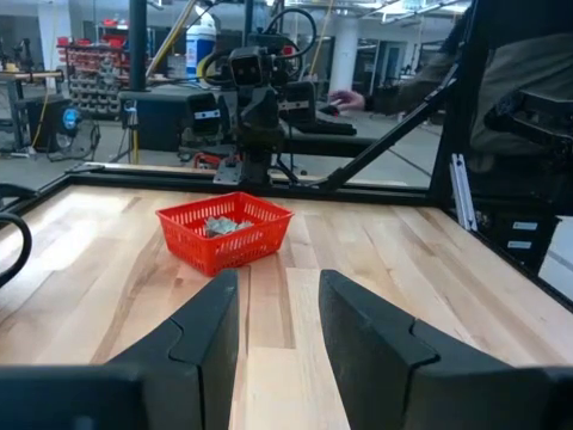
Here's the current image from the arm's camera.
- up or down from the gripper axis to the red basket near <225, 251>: down
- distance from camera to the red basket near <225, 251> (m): 0.44
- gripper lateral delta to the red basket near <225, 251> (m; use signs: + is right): -0.03
